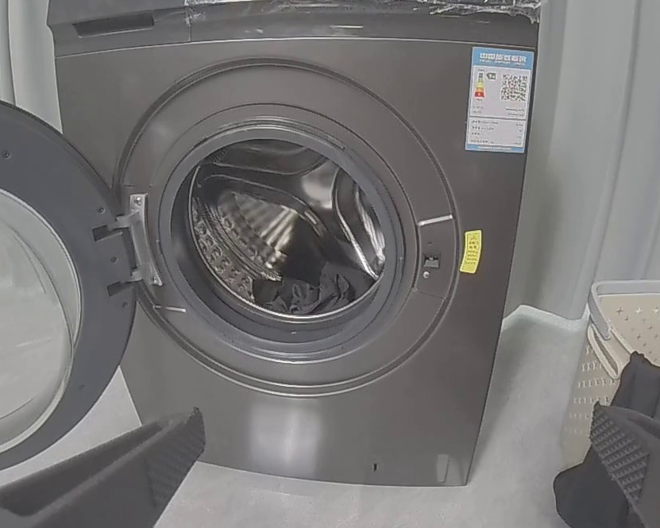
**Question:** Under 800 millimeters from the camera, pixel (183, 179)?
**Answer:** yes

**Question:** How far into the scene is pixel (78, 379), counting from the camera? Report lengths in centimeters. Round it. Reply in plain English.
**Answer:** The camera is separated from pixel (78, 379) by 51 centimeters.

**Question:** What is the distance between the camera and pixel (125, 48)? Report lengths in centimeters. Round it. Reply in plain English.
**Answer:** From the viewpoint of this photo, pixel (125, 48) is 43 centimeters away.

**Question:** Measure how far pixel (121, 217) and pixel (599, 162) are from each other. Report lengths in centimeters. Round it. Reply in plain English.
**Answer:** A string stretched from pixel (121, 217) to pixel (599, 162) would measure 105 centimeters.

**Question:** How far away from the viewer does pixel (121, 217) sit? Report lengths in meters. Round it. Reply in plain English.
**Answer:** The z-distance from the camera to pixel (121, 217) is 0.52 meters.

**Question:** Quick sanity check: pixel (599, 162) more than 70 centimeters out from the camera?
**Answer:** yes

